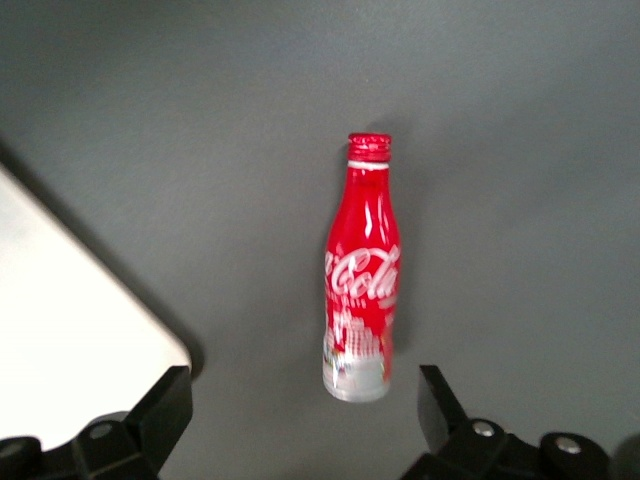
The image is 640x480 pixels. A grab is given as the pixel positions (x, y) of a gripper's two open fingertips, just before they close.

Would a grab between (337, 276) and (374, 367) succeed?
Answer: No

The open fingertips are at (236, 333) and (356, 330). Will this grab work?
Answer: No

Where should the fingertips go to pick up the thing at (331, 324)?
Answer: [[310, 269], [408, 268]]

